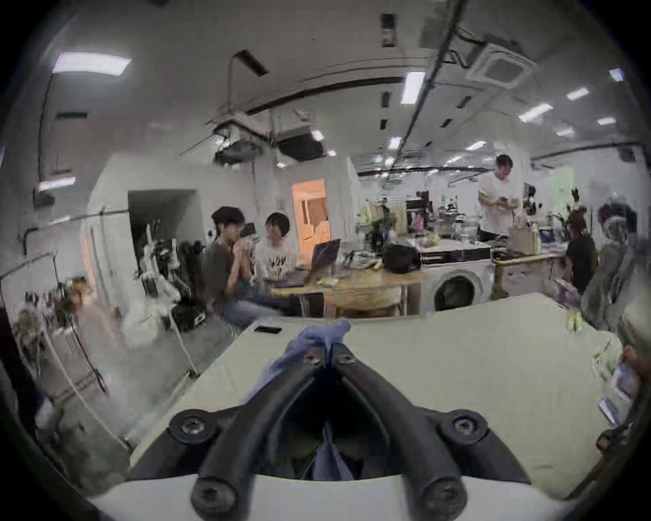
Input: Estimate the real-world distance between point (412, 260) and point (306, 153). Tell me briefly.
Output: Between point (412, 260) and point (306, 153), the distance is 5288 millimetres.
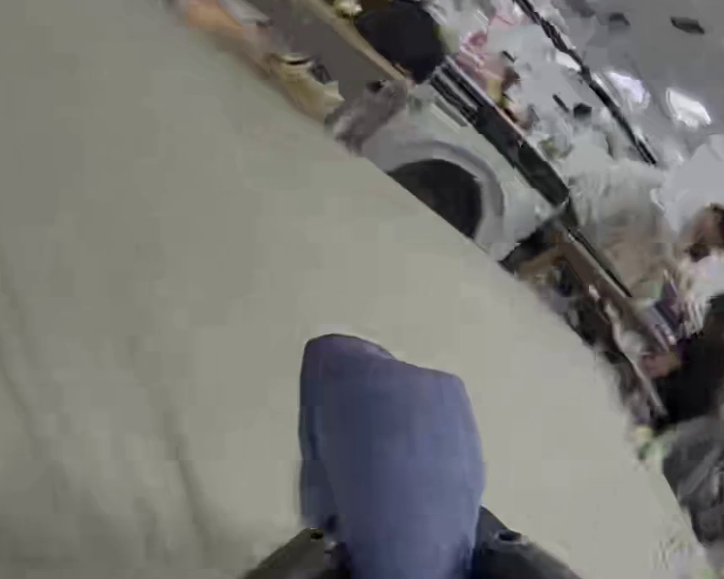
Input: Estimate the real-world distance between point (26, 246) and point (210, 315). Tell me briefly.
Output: Between point (26, 246) and point (210, 315), the distance is 153 millimetres.
